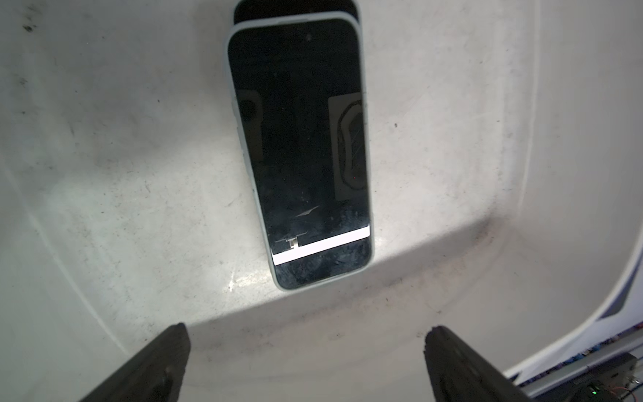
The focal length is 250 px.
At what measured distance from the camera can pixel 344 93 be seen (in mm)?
147

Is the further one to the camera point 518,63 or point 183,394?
point 518,63

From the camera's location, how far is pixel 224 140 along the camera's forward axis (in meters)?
0.149

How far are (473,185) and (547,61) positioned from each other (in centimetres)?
9.6

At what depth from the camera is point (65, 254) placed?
137mm

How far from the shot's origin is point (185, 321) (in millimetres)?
174

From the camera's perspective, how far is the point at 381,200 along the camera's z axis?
7.61 inches

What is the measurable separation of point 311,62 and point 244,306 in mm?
163

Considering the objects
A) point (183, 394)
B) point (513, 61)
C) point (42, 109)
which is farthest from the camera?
point (513, 61)

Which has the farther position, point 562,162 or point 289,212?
point 562,162

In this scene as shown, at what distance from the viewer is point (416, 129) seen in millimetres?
184

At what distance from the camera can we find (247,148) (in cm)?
14.3

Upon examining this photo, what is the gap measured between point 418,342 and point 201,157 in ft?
0.649

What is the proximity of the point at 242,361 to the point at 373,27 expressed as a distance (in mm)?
236

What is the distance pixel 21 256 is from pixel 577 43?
347 millimetres

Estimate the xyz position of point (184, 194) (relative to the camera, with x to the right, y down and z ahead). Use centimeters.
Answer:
(-8.6, -0.4, 15.0)

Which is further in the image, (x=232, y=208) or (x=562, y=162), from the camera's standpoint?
(x=562, y=162)

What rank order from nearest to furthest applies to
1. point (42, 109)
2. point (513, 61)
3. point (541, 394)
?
point (42, 109), point (513, 61), point (541, 394)

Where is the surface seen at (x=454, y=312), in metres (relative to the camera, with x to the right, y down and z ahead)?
(0.107, 0.085, 0.206)

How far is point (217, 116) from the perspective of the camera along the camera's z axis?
0.474 feet

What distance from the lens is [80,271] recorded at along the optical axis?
0.463 ft

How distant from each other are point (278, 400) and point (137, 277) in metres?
0.121

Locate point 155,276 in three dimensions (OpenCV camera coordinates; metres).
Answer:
(-0.110, 0.047, 0.160)
